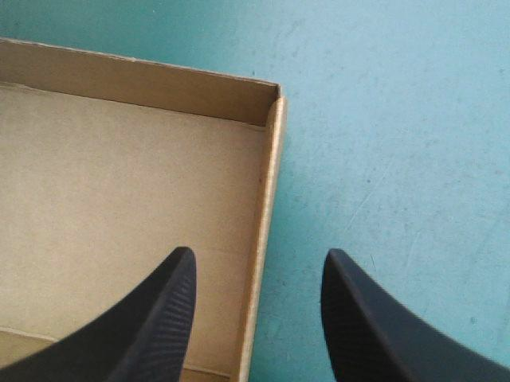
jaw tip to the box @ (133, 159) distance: 0.182 metres
